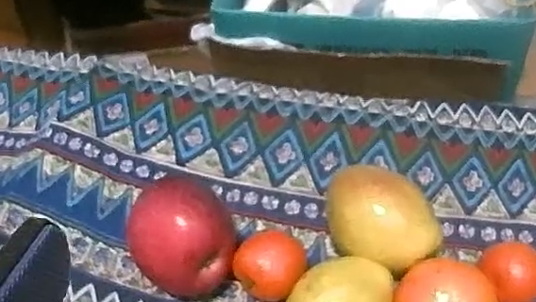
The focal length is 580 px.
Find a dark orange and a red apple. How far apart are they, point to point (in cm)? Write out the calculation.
Dark orange: pixel (511, 265), depth ~ 32.8 cm
Red apple: pixel (181, 240), depth ~ 32.3 cm
Difference across the image ~ 20.0 cm
Depth difference = 32.8 - 32.3 = 0.5 cm
Straight-line distance = sqrt(difference across the image**2 + depth difference**2) = sqrt(20.0**2 + 0.5**2) = 20.0 cm
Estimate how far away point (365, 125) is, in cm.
43.7
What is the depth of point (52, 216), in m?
0.38
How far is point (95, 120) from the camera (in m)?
0.44
